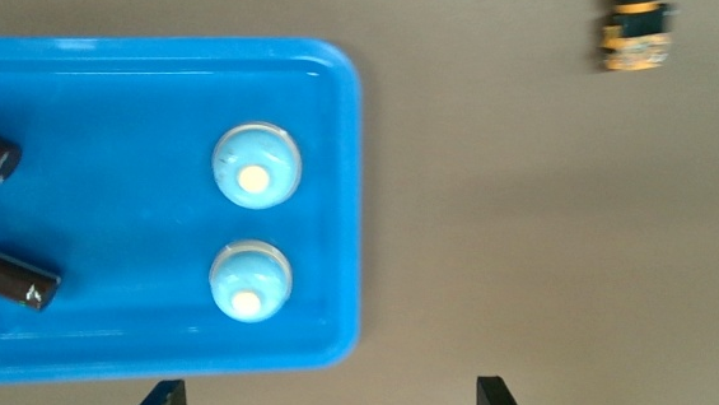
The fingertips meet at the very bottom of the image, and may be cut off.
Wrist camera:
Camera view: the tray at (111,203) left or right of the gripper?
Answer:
left
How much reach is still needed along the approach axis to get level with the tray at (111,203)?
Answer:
22.6 centimetres
